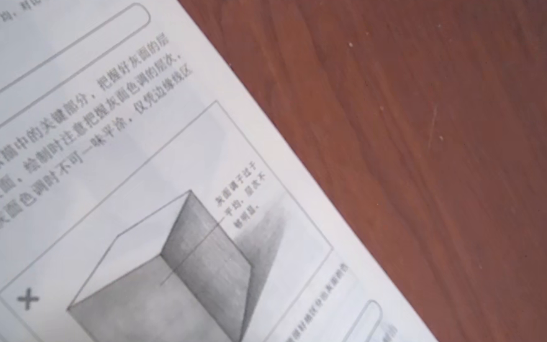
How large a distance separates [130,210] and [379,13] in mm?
150

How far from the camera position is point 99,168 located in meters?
0.107

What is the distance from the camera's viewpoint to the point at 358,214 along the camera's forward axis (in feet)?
0.548

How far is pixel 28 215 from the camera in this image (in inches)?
3.70

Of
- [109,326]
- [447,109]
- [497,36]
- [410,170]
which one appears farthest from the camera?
[497,36]

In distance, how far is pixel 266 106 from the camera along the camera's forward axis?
155 mm

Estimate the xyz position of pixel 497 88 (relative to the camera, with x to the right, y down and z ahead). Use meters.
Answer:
(0.119, -0.041, 0.249)

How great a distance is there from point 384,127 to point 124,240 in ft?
0.406

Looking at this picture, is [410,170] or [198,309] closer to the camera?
[198,309]

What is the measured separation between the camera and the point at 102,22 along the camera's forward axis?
119 mm

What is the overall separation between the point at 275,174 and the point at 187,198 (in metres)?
0.035

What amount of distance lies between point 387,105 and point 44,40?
0.459 ft

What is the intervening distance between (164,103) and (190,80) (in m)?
0.013

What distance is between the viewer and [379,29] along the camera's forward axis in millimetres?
203

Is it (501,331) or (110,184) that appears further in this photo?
(501,331)

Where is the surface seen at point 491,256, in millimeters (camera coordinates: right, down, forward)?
(101, 39, 210)

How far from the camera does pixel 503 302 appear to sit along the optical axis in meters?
0.207

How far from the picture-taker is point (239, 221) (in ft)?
0.421

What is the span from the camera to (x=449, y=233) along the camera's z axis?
0.644ft

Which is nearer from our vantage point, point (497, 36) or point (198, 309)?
point (198, 309)

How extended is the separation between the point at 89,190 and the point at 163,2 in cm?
6.6

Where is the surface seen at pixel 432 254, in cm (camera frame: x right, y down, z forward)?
(6.6, 3.4, 18.6)

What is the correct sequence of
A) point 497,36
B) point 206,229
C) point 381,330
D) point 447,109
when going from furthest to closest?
point 497,36 → point 447,109 → point 381,330 → point 206,229
